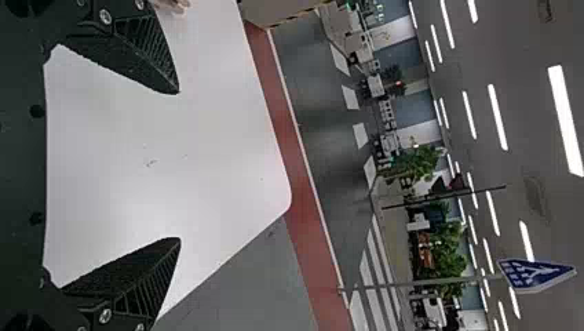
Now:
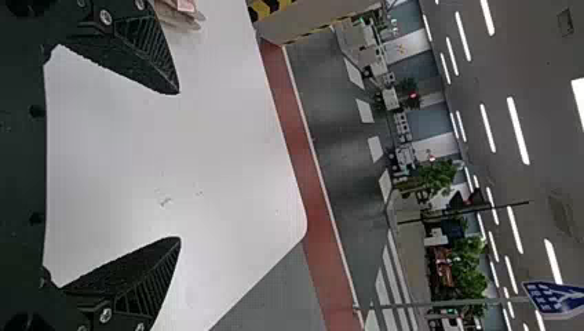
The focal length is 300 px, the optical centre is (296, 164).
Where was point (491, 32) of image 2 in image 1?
[474, 19]
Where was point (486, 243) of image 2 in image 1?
[466, 227]
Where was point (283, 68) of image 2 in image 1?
[268, 52]
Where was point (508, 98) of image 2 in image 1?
[489, 85]
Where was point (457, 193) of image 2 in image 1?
[439, 179]
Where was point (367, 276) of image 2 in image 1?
[351, 259]
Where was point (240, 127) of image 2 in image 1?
[225, 97]
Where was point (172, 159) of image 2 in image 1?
[159, 121]
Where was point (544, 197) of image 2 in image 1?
[520, 182]
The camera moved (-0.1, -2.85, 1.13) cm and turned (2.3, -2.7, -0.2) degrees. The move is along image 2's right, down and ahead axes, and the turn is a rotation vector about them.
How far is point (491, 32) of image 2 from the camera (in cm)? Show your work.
Match in image 1: (474, 19)
Lens distortion: small
Without the rotation = (474, 19) rotated by (-2.3, 2.7, 0.2) degrees = (491, 30)
Parallax in y = 30 - 32 = -2 px, too small to triangulate
Depth ≈ 546.9 cm
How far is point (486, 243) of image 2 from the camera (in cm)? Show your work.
Match in image 1: (466, 227)
Lens distortion: small
Without the rotation = (466, 227) rotated by (-2.3, 2.7, 0.2) degrees = (487, 242)
Parallax in x = 487 - 486 = 1 px, too small to triangulate
Depth ≈ 1243.4 cm
